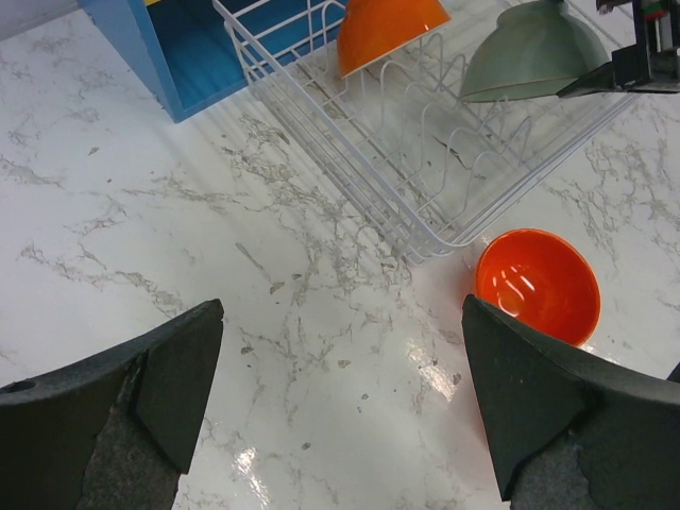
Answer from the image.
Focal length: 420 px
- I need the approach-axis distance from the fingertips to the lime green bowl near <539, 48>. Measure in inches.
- 8.9 in.
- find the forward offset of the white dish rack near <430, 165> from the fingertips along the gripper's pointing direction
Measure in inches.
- 11.1 in.
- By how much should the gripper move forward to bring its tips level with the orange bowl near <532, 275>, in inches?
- 6.1 in.
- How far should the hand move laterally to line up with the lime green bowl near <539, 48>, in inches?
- 5.6 in right.
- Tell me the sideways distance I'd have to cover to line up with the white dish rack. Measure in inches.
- 3.7 in right.
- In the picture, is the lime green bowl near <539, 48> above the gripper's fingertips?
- Yes.
